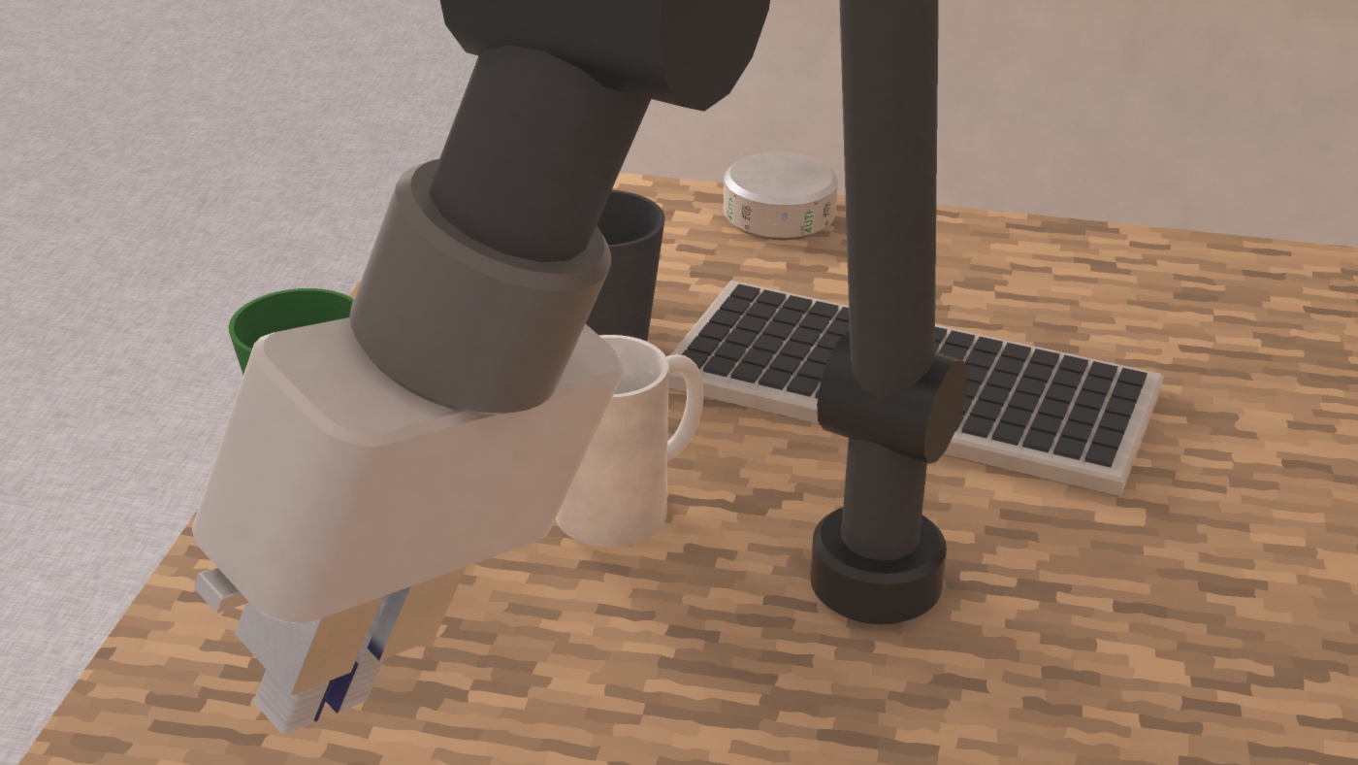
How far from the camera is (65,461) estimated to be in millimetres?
2418

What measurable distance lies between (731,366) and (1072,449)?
22.2 centimetres

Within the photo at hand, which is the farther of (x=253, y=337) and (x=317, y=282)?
(x=317, y=282)

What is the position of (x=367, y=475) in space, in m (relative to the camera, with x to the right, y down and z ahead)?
(-0.077, 0.023, 0.455)

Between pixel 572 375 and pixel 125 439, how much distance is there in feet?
6.82

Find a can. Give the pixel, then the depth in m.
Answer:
[780, 195], 1.355 m

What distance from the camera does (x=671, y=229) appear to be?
1.38 meters

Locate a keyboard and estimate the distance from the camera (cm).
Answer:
[1005, 398], 116.3 cm

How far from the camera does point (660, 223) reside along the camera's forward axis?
117.6 cm

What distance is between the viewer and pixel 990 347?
1.22 metres

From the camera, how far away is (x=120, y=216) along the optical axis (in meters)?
3.00

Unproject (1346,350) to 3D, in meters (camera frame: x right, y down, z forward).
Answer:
(0.450, -0.021, 1.249)

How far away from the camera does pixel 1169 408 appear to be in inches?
46.72

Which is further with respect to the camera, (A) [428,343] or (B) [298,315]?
(B) [298,315]

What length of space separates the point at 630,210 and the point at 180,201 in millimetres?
2000

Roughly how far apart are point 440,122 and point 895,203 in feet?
8.36

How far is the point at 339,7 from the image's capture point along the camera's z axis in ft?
12.40

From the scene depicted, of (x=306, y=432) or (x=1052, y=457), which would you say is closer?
(x=306, y=432)

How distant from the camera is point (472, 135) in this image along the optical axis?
1.461 ft
